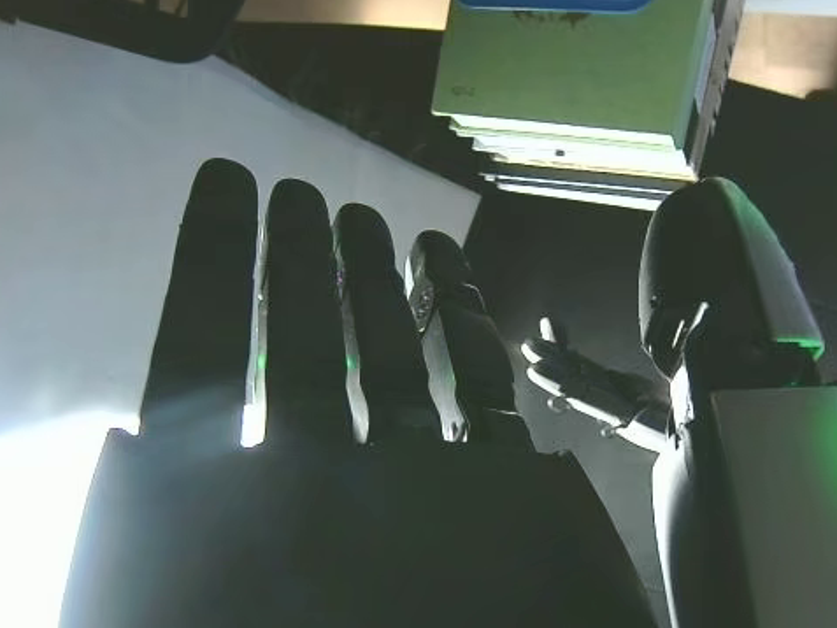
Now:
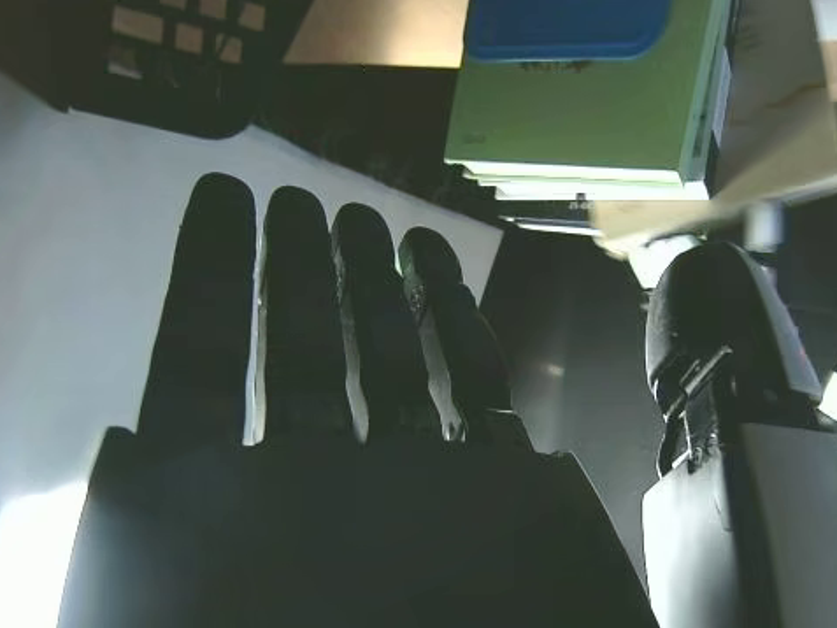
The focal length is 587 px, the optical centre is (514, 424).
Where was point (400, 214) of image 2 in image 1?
[375, 175]
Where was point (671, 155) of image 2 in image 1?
[665, 117]
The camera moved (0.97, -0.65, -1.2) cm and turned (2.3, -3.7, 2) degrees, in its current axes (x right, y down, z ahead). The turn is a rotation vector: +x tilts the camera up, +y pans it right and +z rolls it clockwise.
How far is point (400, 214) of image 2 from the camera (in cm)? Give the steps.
Same point in image 1: (375, 175)
Lens distortion: small
Without the rotation = (375, 175) rotated by (-2.3, 3.7, -2) degrees = (408, 210)
Disparity in x = 408 - 400 = 8 px, too small to triangulate
Estimated depth ≈ 64.6 cm
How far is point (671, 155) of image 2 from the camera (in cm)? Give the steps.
Same point in image 1: (665, 117)
Lens distortion: small
Without the rotation = (665, 117) rotated by (-2.3, 3.7, -2) degrees = (692, 136)
Disparity in x = 692 - 671 = 21 px
Pixels from centre = 692 - 514 = 178 px
Depth = (focal length × move right - pixels from centre × move ahead) / disparity = (587 × 0.97 - 178 × (-1.2)) / 21 = (569.39 - (-213.6)) / 21 = 782.99 / 21 = 37.3 cm
